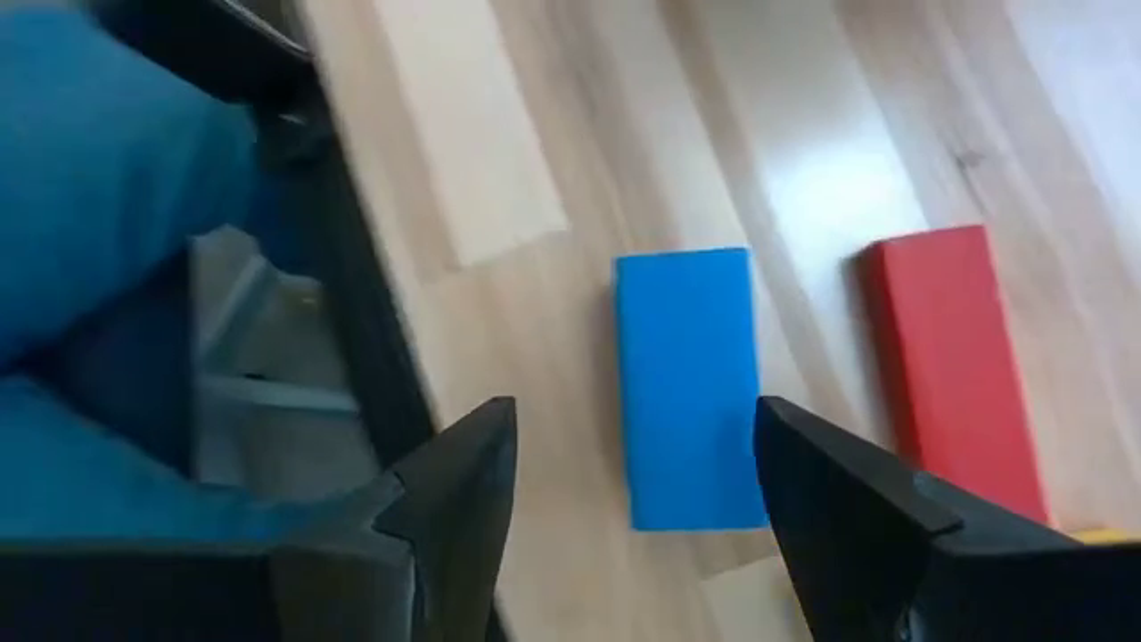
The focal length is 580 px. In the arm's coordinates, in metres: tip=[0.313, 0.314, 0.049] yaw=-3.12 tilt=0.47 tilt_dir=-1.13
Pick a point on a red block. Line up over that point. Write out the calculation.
Red block: pixel (949, 371)
Where the gripper would land: (644, 412)
Offset right in the image ≈ 0.069 m
Offset up in the image ≈ 0.010 m
Image right, in the arm's axes = (cos(yaw), sin(yaw)) = (cos(-3.12), sin(-3.12)) = (-1.000, -0.022)
Image up, in the arm's axes = (-sin(yaw), cos(yaw)) = (0.022, -1.000)
Move = offset right · image right + offset up · image up = 0.069 · (-1.000, -0.022) + 0.010 · (0.022, -1.000) = (-0.069, -0.012) m
New position = tip + move = (0.313, 0.314) + (-0.069, -0.012) = (0.244, 0.302) m
Length of the move = √((-0.069)² + (-0.012)²) = 0.070 m
Lined up already (within 0.02 m)? 0.070 ≥ 0.02, so no
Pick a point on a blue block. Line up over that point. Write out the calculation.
Blue block: pixel (683, 293)
Where the gripper would land: (644, 412)
Offset right in the image ≈ 0.010 m
Offset up in the image ≈ 0.027 m
Image right, in the arm's axes = (cos(yaw), sin(yaw)) = (cos(-3.12), sin(-3.12)) = (-1.000, -0.022)
Image up, in the arm's axes = (-sin(yaw), cos(yaw)) = (0.022, -1.000)
Move = offset right · image right + offset up · image up = 0.010 · (-1.000, -0.022) + 0.027 · (0.022, -1.000) = (-0.009, -0.027) m
New position = tip + move = (0.313, 0.314) + (-0.009, -0.027) = (0.304, 0.287) m
Length of the move = √((-0.009)² + (-0.027)²) = 0.028 m
Lined up already (within 0.02 m)? 0.028 ≥ 0.02, so no
